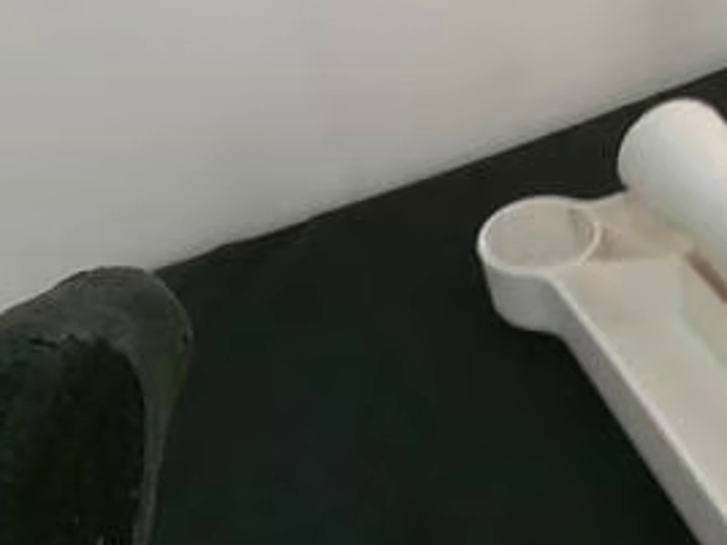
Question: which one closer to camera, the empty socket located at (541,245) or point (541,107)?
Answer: The empty socket located at (541,245).

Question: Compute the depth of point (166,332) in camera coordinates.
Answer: 10 cm.

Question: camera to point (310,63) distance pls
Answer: 63 cm.

